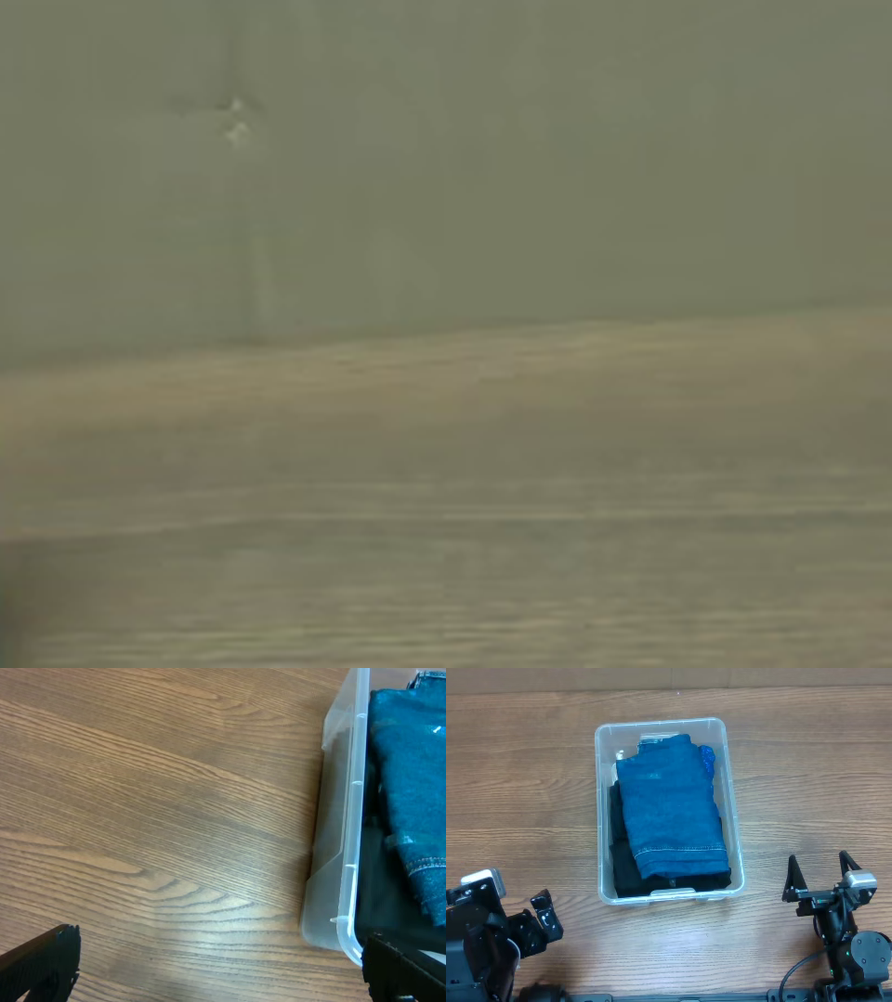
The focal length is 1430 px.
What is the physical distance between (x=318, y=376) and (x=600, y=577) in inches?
7.65

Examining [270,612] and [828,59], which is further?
[828,59]

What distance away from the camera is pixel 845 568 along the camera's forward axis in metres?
0.45

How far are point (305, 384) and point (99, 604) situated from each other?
0.546 feet

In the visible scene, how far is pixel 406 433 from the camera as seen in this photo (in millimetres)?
557

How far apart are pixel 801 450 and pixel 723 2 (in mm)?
190

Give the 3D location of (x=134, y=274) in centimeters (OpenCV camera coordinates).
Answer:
(-14.2, -2.7, 63.5)

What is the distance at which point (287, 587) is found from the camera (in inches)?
18.28

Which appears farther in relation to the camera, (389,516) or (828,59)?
(828,59)

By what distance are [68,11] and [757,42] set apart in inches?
11.20

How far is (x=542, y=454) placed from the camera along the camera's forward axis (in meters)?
0.53

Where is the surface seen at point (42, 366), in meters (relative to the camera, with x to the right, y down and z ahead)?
(-0.188, 0.015, 0.643)

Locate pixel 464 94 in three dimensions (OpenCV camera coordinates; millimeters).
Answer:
(5, -100, 607)

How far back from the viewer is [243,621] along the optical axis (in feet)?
1.47

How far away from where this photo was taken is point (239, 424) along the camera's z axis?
0.57 metres

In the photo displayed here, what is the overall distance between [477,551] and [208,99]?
0.24 meters

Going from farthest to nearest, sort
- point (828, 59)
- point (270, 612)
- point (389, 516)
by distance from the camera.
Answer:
point (828, 59) → point (389, 516) → point (270, 612)

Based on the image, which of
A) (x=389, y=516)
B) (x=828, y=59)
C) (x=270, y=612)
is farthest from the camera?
(x=828, y=59)

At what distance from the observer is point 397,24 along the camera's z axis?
1.957 ft

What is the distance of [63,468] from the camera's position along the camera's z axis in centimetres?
55.0

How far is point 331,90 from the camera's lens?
1.987 ft

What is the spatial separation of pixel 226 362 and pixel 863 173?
282 mm
